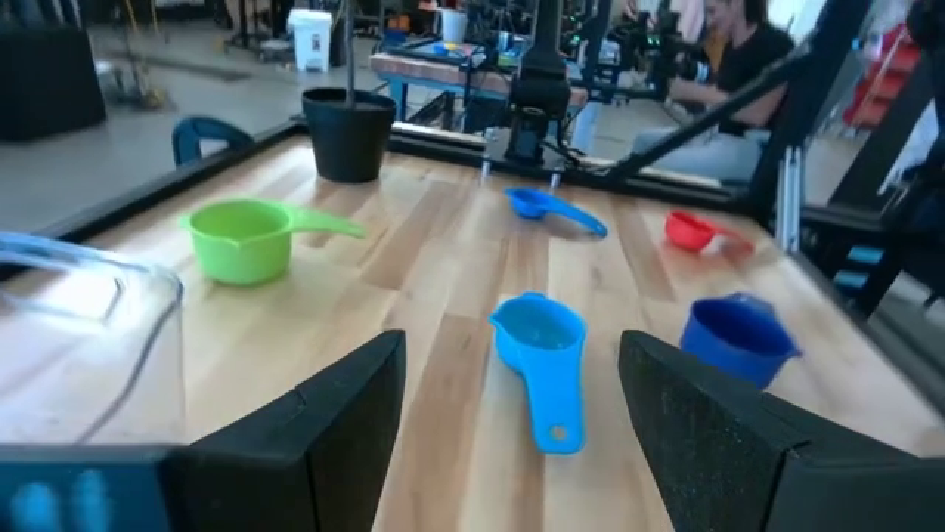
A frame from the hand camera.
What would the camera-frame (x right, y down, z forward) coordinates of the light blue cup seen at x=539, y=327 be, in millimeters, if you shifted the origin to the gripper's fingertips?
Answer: (39, 25, 260)
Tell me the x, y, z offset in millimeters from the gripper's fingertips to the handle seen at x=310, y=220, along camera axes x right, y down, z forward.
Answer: (-151, -61, 301)
